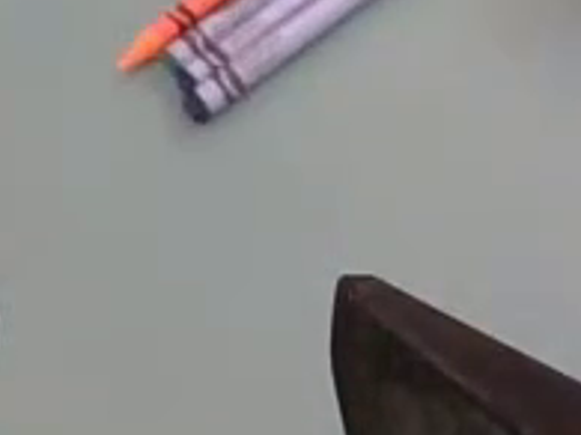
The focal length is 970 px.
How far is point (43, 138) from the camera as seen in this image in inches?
10.73

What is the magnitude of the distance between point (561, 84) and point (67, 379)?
143mm

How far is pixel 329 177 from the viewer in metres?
0.254

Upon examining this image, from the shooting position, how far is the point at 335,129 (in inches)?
10.29

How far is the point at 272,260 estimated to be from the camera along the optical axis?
0.797 feet

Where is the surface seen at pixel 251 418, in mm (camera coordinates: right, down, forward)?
(-10, 45, 222)

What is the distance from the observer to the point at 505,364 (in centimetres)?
8.8

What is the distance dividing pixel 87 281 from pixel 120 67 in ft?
0.228

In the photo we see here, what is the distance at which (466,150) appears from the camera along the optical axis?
25.3 centimetres

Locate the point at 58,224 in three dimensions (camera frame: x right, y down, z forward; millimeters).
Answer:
(-63, 2, 256)

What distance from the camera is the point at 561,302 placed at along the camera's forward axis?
230 millimetres

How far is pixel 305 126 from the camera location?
0.263m

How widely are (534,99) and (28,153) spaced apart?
0.444ft

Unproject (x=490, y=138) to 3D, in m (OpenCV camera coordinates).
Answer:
(0.047, -0.020, 0.254)

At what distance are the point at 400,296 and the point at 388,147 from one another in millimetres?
154

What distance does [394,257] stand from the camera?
0.240m

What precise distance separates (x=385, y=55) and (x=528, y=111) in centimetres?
4.0
